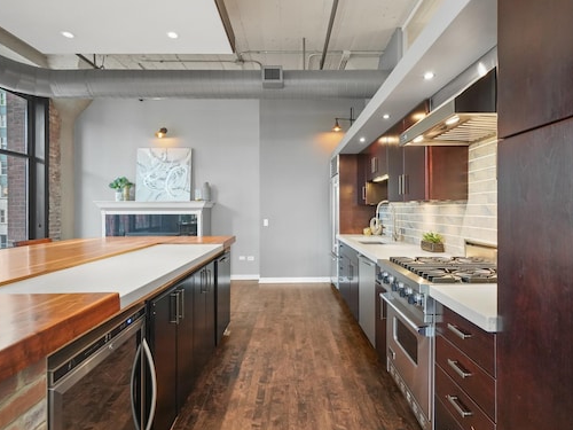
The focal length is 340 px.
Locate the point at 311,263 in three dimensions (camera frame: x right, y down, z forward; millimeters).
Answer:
(456, 875, 6160)

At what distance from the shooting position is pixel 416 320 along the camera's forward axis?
6.00ft

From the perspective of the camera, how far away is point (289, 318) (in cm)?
412

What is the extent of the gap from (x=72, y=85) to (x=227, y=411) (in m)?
4.24

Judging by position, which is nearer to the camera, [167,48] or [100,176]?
[167,48]

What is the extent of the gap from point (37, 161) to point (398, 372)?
6579 mm

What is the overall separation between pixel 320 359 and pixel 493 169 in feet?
6.76

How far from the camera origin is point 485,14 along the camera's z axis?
1.44 meters

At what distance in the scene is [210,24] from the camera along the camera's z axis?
3.35 meters

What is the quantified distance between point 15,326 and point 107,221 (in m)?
6.04

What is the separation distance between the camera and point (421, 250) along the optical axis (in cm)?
310

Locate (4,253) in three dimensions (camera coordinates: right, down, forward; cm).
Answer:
(-193, 27, 237)

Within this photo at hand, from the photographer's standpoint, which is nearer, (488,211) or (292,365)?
(488,211)

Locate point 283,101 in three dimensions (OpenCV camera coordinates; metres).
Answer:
(-0.05, -2.07, 6.09)

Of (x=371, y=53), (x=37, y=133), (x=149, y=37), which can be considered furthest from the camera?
(x=37, y=133)

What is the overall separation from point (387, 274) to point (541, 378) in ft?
4.84

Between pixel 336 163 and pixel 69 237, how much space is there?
5.28m

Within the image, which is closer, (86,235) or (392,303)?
(392,303)

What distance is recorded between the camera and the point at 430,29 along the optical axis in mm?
1773

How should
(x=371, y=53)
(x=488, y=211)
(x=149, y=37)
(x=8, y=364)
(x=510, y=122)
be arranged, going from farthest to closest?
(x=371, y=53), (x=149, y=37), (x=488, y=211), (x=510, y=122), (x=8, y=364)

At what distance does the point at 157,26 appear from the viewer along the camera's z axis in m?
3.40

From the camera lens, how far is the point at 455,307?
141 cm

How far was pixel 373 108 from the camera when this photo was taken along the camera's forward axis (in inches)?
120
